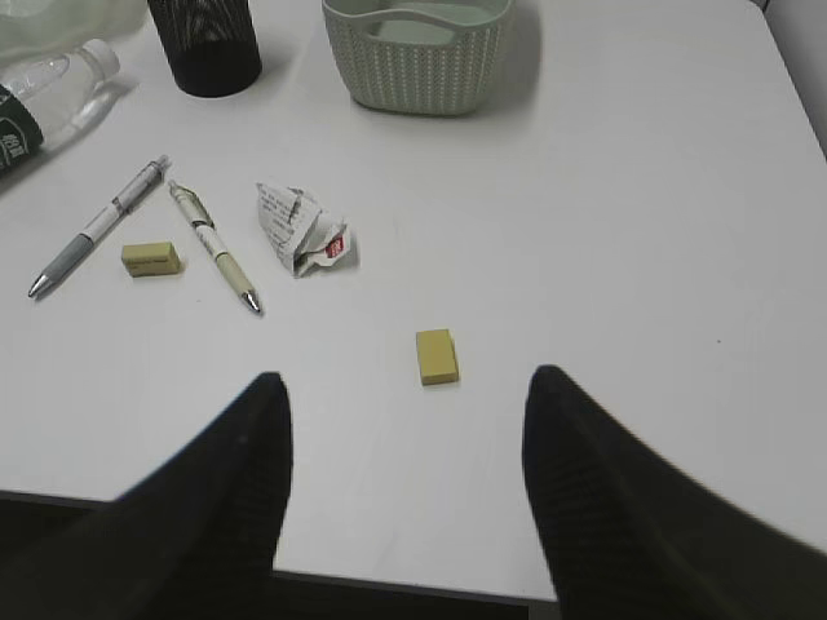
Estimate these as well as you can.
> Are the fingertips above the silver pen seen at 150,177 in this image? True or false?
False.
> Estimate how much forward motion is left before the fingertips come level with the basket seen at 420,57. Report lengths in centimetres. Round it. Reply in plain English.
In the pointing direction, the distance still to close between the jaws and the basket seen at 420,57 is 41 cm.
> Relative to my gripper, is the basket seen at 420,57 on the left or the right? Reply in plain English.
To center on the basket seen at 420,57, the arm must translate right.
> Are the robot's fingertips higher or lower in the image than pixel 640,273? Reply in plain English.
The robot's fingertips are lower in the image.
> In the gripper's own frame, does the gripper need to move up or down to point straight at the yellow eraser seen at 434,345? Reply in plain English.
For pointing at the yellow eraser seen at 434,345, the required vertical shift in the tool frame is down.
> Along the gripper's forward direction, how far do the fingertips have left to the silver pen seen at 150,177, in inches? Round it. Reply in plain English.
The forward distance from the fingertips along the tool axis to the silver pen seen at 150,177 is 15 in.
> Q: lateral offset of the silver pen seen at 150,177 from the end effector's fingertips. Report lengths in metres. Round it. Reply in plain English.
To line the gripper up with the silver pen seen at 150,177, it needs to move 0.19 m to the left.
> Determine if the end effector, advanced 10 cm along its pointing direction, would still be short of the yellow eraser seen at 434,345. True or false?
true
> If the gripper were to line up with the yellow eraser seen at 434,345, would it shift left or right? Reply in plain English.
To center on the yellow eraser seen at 434,345, the arm must translate right.
